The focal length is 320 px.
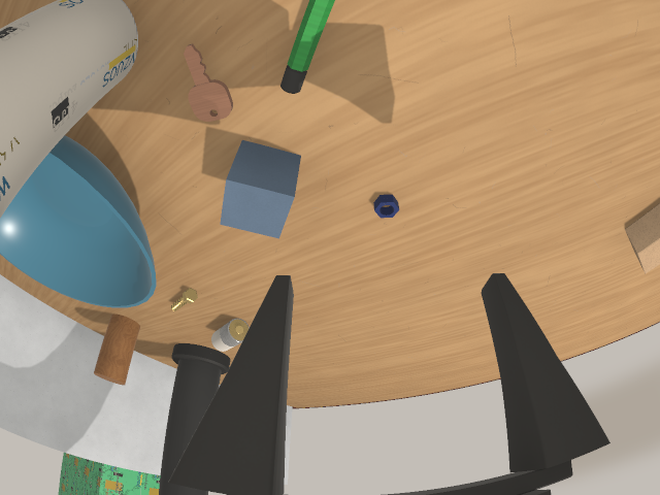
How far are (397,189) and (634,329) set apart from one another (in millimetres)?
610

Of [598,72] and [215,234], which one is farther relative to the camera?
[215,234]

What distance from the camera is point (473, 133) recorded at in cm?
14.5

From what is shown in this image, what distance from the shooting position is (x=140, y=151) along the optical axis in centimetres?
15.7

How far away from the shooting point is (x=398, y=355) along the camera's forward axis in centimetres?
40.6

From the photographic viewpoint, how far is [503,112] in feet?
0.438

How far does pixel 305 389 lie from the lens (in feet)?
1.920

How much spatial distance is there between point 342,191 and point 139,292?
0.161 meters

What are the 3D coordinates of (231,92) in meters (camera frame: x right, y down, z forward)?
(-0.046, -0.072, 0.133)

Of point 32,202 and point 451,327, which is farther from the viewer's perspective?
point 451,327

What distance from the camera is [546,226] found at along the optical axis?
19.7 cm

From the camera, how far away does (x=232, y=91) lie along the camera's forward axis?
13.2 cm

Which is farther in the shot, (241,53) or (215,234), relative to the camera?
(215,234)

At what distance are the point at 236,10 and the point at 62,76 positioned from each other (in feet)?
0.237

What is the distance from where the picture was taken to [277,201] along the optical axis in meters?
0.145

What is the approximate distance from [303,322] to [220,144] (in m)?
0.216

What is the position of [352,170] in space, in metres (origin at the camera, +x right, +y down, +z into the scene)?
(0.012, -0.041, 0.170)
